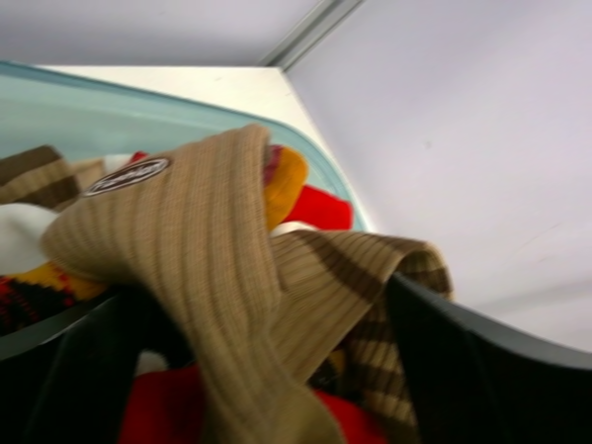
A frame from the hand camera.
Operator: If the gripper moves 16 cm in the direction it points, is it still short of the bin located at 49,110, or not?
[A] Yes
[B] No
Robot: [B] No
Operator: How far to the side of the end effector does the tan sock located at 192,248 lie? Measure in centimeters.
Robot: left 1.7 cm
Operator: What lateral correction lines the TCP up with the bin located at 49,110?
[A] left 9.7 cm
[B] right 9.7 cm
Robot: [A] left 9.7 cm
